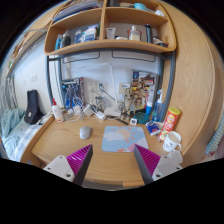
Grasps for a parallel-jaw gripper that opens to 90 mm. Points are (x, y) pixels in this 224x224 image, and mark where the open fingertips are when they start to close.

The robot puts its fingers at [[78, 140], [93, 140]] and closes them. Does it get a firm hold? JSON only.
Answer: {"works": false, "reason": "misses"}

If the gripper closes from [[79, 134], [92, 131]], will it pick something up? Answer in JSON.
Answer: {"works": true}

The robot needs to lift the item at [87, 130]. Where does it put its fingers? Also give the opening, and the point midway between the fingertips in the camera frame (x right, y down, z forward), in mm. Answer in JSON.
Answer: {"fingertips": [[79, 133], [92, 132]], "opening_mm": 85, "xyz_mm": [-167, 136, 524]}

